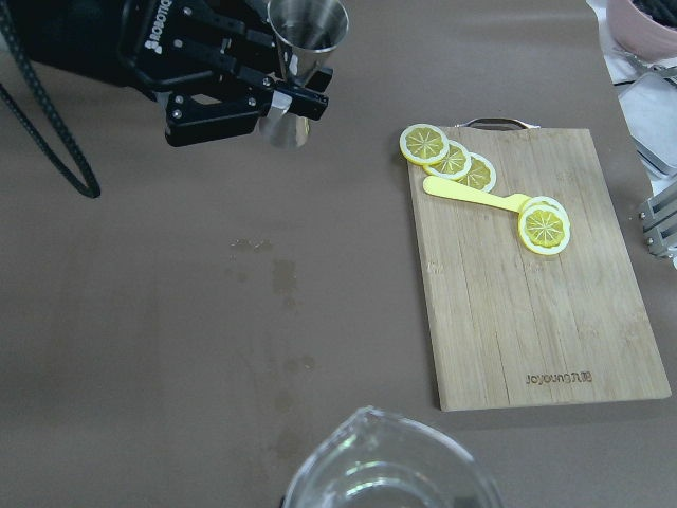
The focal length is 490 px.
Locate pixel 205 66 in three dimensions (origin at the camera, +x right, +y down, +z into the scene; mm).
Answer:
(-84, -117, 306)

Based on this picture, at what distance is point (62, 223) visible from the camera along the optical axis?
0.509 meters

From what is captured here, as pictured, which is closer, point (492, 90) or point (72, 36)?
point (72, 36)

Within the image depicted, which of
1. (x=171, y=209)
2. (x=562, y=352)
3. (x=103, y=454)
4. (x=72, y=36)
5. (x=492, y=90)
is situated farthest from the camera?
(x=492, y=90)

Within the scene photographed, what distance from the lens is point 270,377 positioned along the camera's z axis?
1.548ft

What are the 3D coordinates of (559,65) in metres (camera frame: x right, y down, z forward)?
(0.306, -0.262, 0.682)

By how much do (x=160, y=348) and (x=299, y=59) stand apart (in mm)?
305

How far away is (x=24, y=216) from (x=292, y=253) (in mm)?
280

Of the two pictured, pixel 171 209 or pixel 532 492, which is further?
pixel 171 209

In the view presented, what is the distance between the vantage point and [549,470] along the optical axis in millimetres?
466

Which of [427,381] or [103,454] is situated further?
[427,381]

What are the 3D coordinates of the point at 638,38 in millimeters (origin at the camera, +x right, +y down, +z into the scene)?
(483, -346, 787)

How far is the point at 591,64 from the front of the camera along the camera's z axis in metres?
0.691

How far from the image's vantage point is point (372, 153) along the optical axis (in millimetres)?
589

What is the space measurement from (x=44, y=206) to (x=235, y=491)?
34.9cm

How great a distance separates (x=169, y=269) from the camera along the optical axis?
0.503 m

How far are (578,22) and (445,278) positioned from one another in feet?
1.584

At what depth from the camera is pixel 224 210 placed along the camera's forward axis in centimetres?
53.7

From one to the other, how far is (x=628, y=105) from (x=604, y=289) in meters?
0.392

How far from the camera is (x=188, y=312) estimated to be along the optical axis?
0.488m

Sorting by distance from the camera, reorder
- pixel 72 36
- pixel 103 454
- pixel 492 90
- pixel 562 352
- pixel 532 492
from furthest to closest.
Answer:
pixel 492 90 → pixel 562 352 → pixel 532 492 → pixel 103 454 → pixel 72 36

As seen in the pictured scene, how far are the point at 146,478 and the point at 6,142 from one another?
39.3 cm

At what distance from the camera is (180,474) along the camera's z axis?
0.430 m
